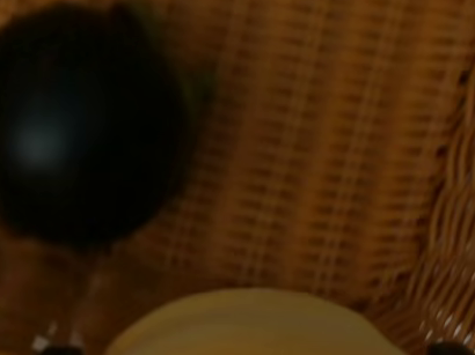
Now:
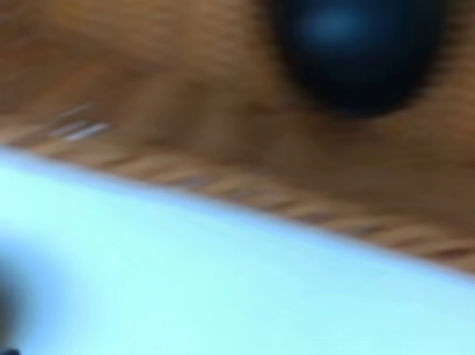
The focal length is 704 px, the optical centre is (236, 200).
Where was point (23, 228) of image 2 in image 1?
out of view
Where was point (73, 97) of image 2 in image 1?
out of view
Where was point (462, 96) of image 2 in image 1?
[258, 146]
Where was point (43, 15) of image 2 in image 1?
out of view
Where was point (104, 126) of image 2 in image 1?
out of view
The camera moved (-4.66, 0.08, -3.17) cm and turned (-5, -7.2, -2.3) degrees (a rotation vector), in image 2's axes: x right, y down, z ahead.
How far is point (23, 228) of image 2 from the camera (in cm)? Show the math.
Same point in image 1: out of view, so can't triangulate
Depth: about 29.4 cm
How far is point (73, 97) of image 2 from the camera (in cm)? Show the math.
Same point in image 1: out of view, so can't triangulate
Depth: about 23.3 cm
